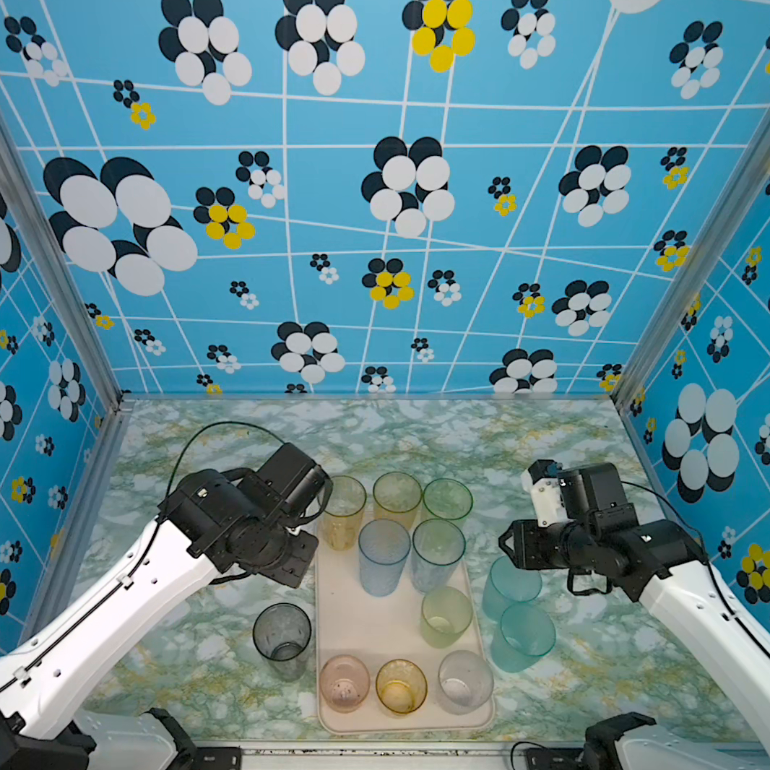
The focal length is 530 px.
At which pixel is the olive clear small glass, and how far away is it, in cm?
(401, 688), 82.5 cm
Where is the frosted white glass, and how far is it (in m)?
(464, 684), 0.825 m
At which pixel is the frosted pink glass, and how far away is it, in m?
(344, 680), 0.828 m
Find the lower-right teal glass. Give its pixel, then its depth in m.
(529, 636), 0.815 m
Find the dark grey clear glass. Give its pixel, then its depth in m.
(284, 643), 0.867 m
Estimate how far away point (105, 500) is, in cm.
105.8
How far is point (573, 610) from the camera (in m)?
0.91
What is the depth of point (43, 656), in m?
0.41
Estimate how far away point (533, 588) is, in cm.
81.7
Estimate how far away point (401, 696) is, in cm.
82.0
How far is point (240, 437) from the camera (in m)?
1.15
